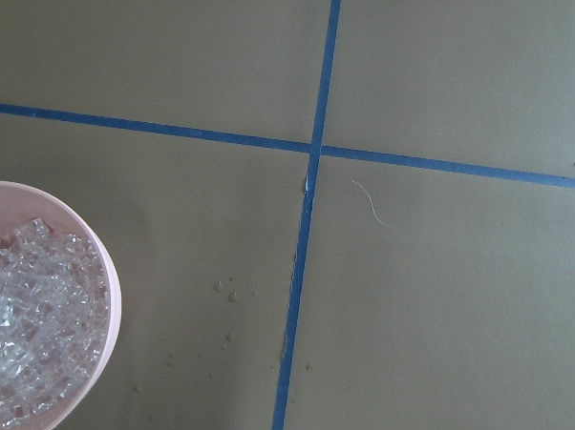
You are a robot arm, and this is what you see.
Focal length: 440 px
1. what depth is the spot at [40, 347] at
1) 25.5 in
2) 14.2 in
2
2. i need the depth for the spot at [482, 264]
1) 8.3 in
2) 16.6 in
2
3. From this vantage point, how far off is the spot at [440, 91]?
1) 17.9 in
2) 9.9 in
1
4. Is the spot at [362, 39] at less than 9 in from the camera?
1) Yes
2) No
2
5. Let me know the depth of the spot at [318, 150].
1) 42.0 in
2) 27.1 in
3) 65.0 in
4) 17.5 in
4
6. what's the real distance the spot at [440, 91] to the spot at [482, 264]
1) 5.0 in
2) 7.2 in
3) 10.2 in
4) 14.5 in
2
